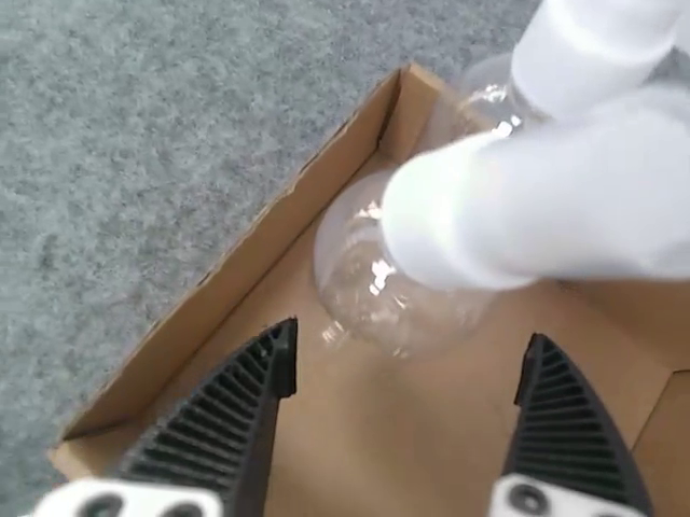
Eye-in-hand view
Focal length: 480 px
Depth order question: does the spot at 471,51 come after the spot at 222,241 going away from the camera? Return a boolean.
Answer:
true
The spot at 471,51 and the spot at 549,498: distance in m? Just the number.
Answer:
0.233
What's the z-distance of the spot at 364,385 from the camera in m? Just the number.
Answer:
0.210
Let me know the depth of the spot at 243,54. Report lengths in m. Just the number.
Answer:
0.230
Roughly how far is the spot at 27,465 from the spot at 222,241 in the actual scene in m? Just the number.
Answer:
0.109
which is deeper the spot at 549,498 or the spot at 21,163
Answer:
spot at 21,163
